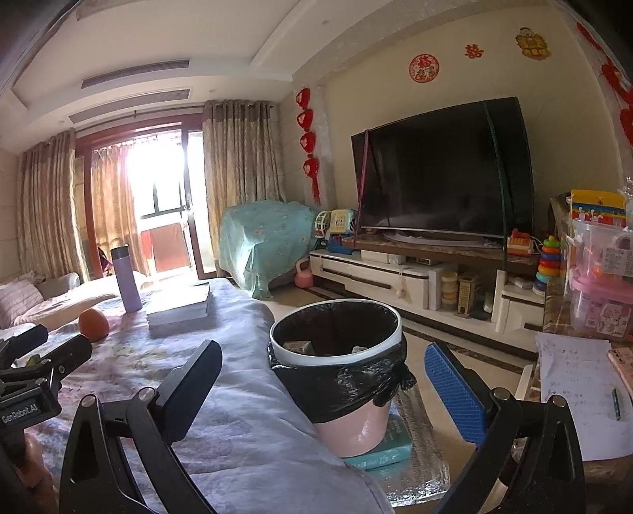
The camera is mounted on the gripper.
| the teal book seen at (x=379, y=451) depth (from camera) | 0.33 m |
| the surface at (x=401, y=205) depth (from camera) | 1.43 m |
| the surface at (x=165, y=253) depth (from camera) | 3.05 m |
| the surface at (x=440, y=237) depth (from camera) | 1.24 m |
| the small greenish carton seen at (x=299, y=347) depth (from camera) | 0.32 m |
| the surface at (x=271, y=159) depth (from camera) | 2.60 m |
| depth of the surface at (x=526, y=318) | 0.71 m |
